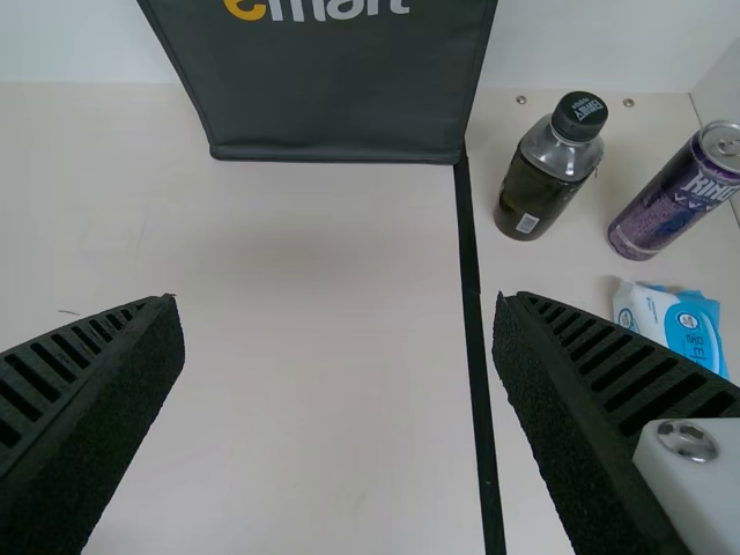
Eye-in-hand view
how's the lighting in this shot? bright and fairly even
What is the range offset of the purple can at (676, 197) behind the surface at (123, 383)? 32 cm.
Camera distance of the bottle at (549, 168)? The camera is 40 cm from the bottle at (549, 168).
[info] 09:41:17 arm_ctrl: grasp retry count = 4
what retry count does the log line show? 4 retries
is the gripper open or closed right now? it's open, with a wide gap between the two fingers.
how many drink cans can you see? just one
